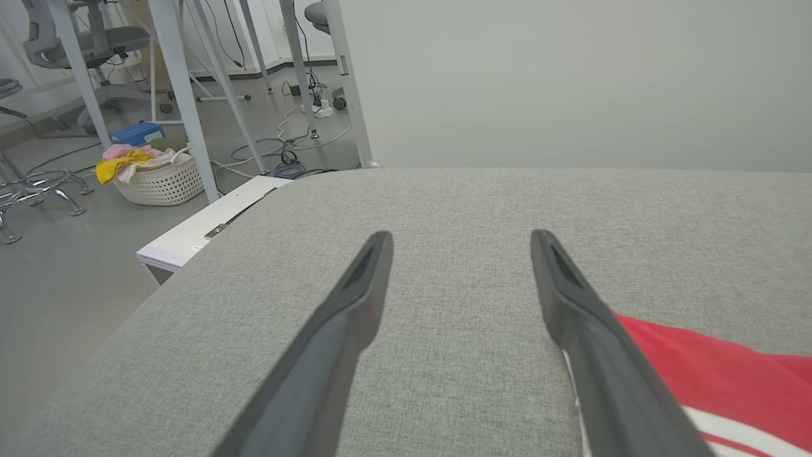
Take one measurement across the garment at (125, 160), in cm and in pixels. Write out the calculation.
Real span ≈ 16.7 cm
Opposite edges: (97, 176), (145, 150)
Apparent span = √((145 − 97)² + (176 − 150)²) = 55 px
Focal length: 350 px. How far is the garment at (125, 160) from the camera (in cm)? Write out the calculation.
Distance = focal length × real span / apparent span = 350 × 16.7 / 55 = 106.3 cm
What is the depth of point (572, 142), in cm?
63.7
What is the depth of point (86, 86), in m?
1.233
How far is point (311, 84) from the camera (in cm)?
222.9
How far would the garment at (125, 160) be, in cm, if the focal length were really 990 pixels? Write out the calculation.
Distance = focal length × real span / apparent span = 990 × 16.7 / 55 = 300.6 cm
